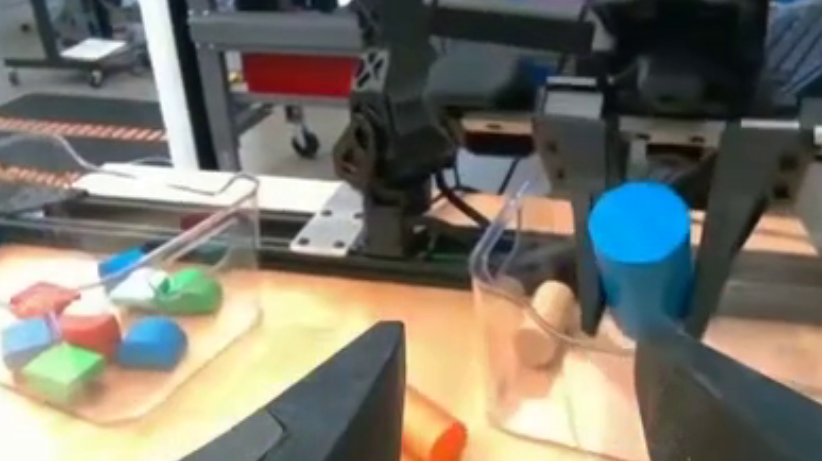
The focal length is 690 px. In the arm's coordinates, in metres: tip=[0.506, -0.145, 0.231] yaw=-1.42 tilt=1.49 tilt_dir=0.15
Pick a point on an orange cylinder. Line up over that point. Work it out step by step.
Orange cylinder: pixel (432, 428)
Where the gripper would land: below the image
Error right in the image ≈ -0.024 m
Error up in the image ≈ 0.212 m
Image right, in the arm's axes = (cos(yaw), sin(yaw)) = (cos(-1.42), sin(-1.42)) = (0.150, -0.989)
Image up, in the arm's axes = (-sin(yaw), cos(yaw)) = (0.989, 0.150)
Move = error right × image right + error up × image up = -0.024 × (0.150, -0.989) + 0.212 × (0.989, 0.150) = (0.206, 0.056) m
New position = tip + move = (0.506, -0.145) + (0.206, 0.056) = (0.712, -0.089) m
Length of the move = √(0.206² + 0.056²) = 0.213 m
Lined up to begin with (within 0.02 m)? 0.213 ≥ 0.02, so no
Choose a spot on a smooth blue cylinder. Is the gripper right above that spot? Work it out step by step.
Smooth blue cylinder: pixel (638, 217)
Where the gripper would land: below the image
Error right in the image ≈ 0.046 m
Error up in the image ≈ 0.111 m
Image right, in the arm's axes = (cos(yaw), sin(yaw)) = (cos(-1.42), sin(-1.42)) = (0.150, -0.989)
Image up, in the arm's axes = (-sin(yaw), cos(yaw)) = (0.989, 0.150)
Move = error right × image right + error up × image up = 0.046 × (0.150, -0.989) + 0.111 × (0.989, 0.150) = (0.117, -0.029) m
New position = tip + move = (0.506, -0.145) + (0.117, -0.029) = (0.623, -0.174) m
Length of the move = √(0.117² + (-0.029)²) = 0.121 m
Lined up (within 0.02 m)? 0.121 ≥ 0.02, so no
